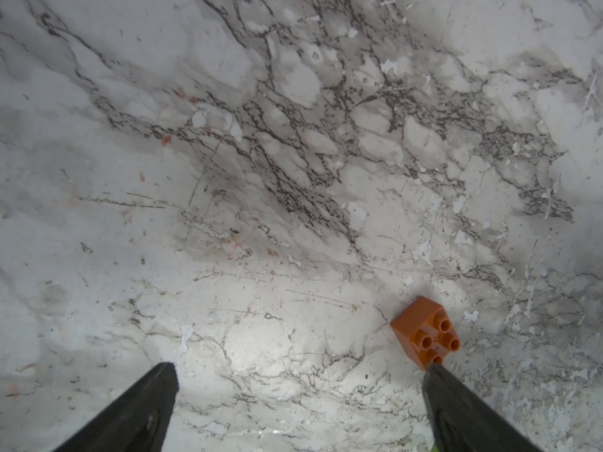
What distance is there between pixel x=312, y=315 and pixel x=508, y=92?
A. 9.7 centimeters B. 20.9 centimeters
B. 20.9 centimeters
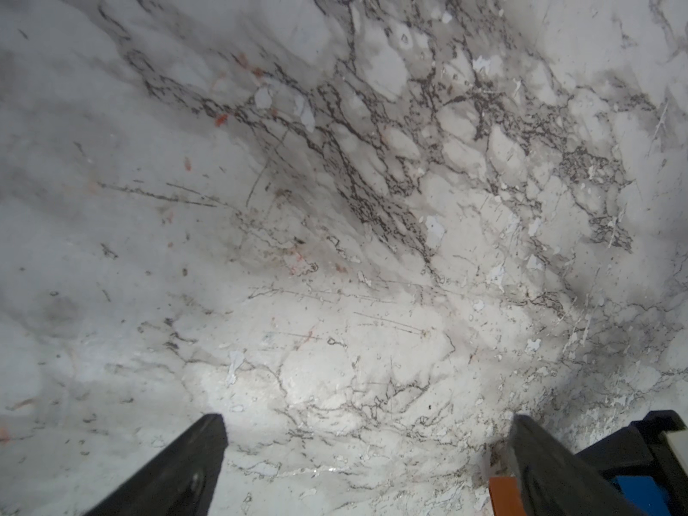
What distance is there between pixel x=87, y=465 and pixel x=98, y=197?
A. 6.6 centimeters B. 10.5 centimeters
B. 10.5 centimeters
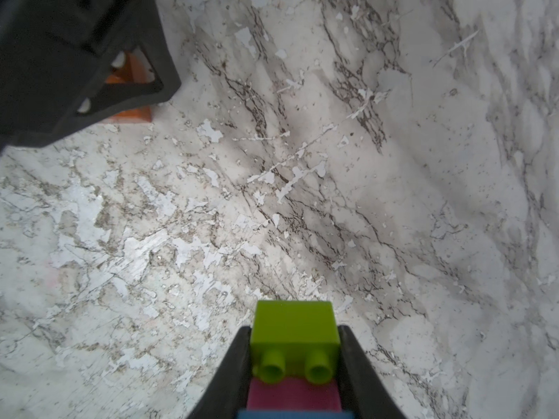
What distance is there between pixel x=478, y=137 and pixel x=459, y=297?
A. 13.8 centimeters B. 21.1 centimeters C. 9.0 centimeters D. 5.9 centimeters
A. 13.8 centimeters
